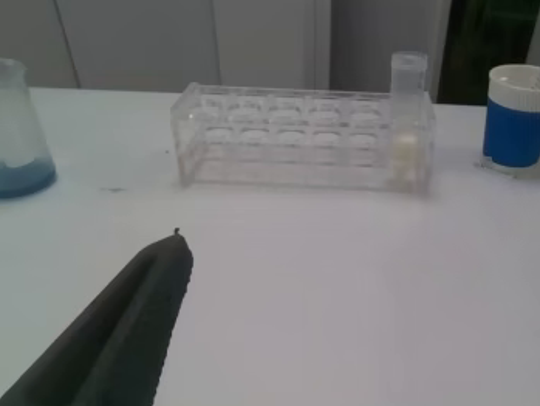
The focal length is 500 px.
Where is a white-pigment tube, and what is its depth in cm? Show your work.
Pixel: (407, 124)
Edge pixels: (404, 180), (410, 52)
Apparent span = √((410 − 404)² + (180 − 52)²) = 128 px
Physical span ≈ 11.1 cm
Distance = focal length × physical span / apparent span = 500 × 11.1 / 128 = 43.4 cm
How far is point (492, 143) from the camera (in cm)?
51.2
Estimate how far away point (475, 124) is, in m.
0.615
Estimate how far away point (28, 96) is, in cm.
44.0
